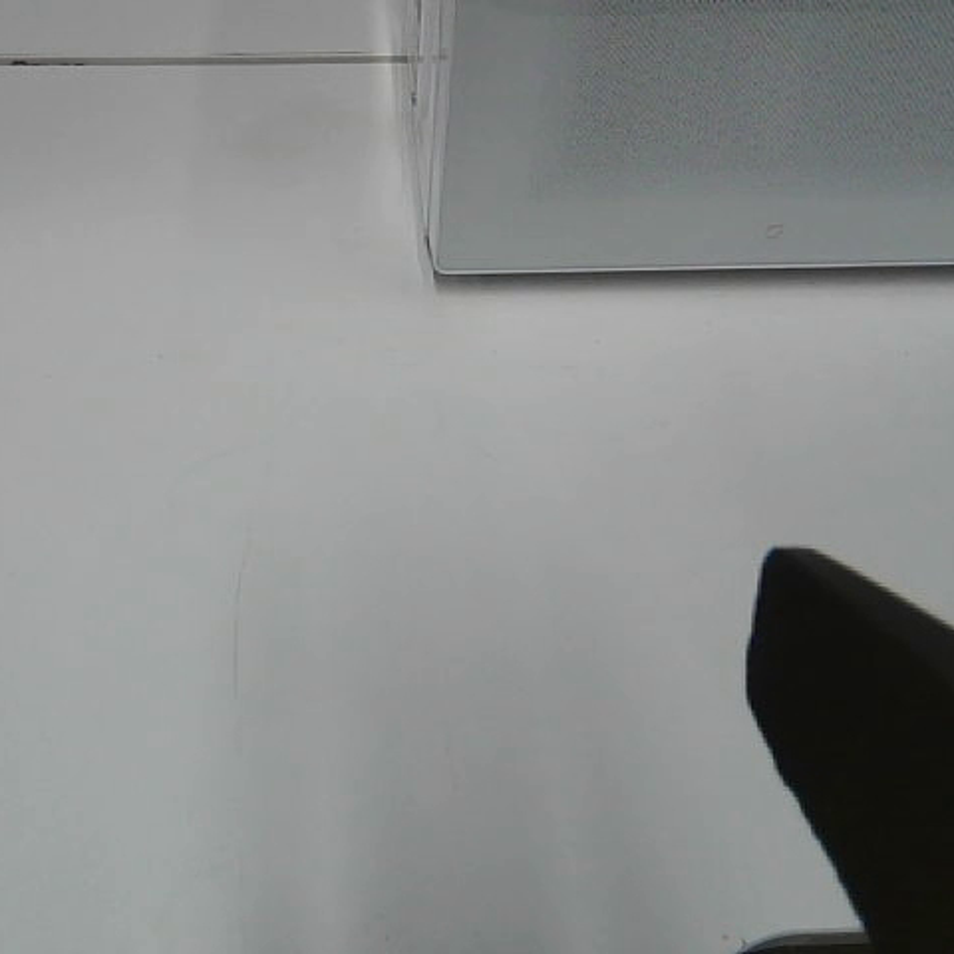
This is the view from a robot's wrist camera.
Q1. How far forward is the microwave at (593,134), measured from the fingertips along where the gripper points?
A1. 383 mm.

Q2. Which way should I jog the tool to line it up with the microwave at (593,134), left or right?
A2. Right.

